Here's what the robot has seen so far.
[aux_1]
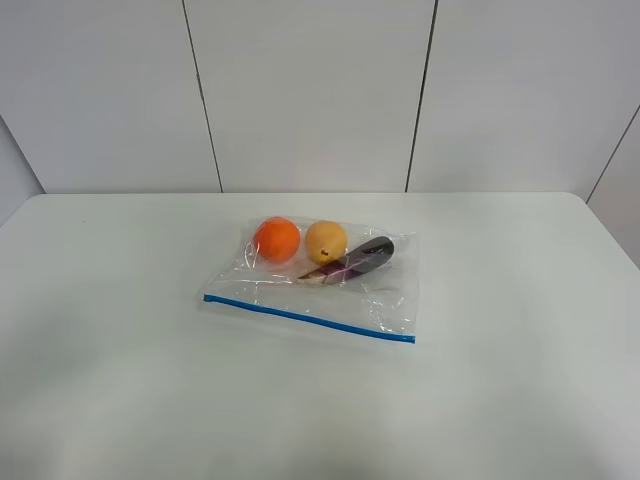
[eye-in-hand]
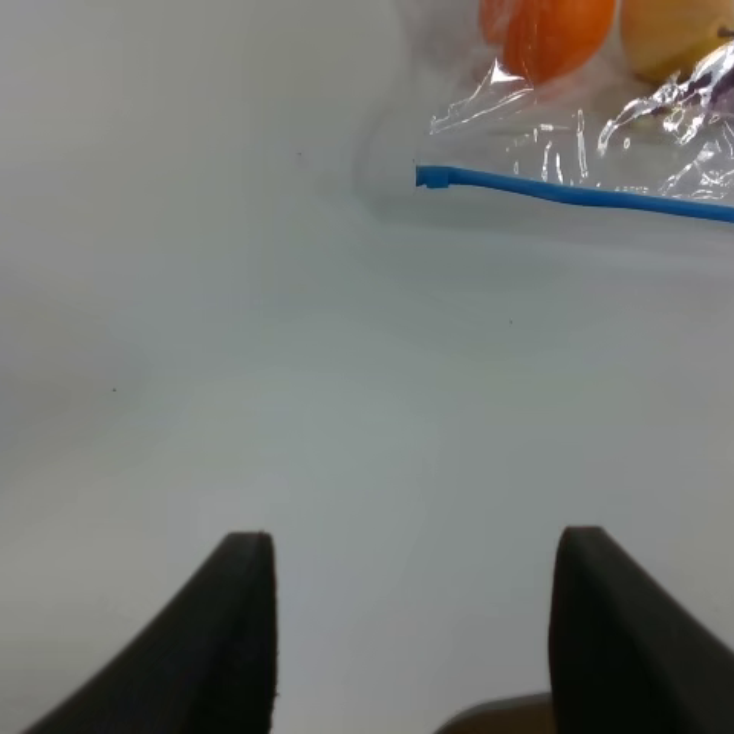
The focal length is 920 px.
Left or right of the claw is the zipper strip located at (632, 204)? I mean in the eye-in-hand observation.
Right
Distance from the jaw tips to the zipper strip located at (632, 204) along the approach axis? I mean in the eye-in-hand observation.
40.4 cm
